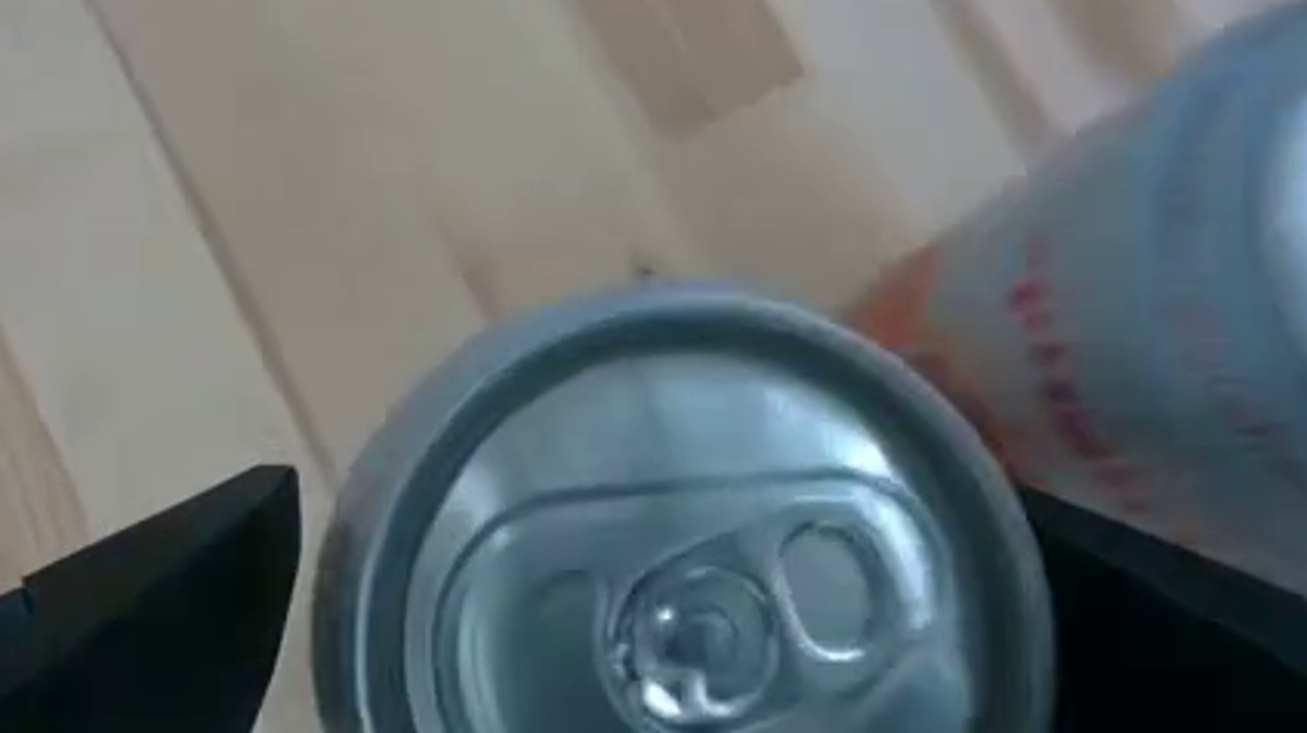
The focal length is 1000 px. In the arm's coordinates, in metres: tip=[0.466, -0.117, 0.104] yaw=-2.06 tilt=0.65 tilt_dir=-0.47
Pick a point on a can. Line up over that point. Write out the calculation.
Can: at (679, 592)
Going straight down, the gripper lands at: (634, 522)
Error right in the picture ≈ 0.002 m
Error up in the picture ≈ -0.009 m
Picture right, in the arm's axes = (cos(yaw), sin(yaw)) = (cos(-2.06), sin(-2.06)) = (-0.470, -0.883)
Picture up, in the arm's axes = (-sin(yaw), cos(yaw)) = (0.883, -0.470)
Move = error right × picture right + error up × picture up = 0.002 × (-0.470, -0.883) + (-0.009) × (0.883, -0.470) = (-0.009, 0.002) m
New position = tip + move = (0.466, -0.117) + (-0.009, 0.002) = (0.457, -0.115) m
Distance to move = √((-0.009)² + 0.002²) = 0.009 m
Already lined up (within 0.02 m)? 0.009 < 0.02, so yes
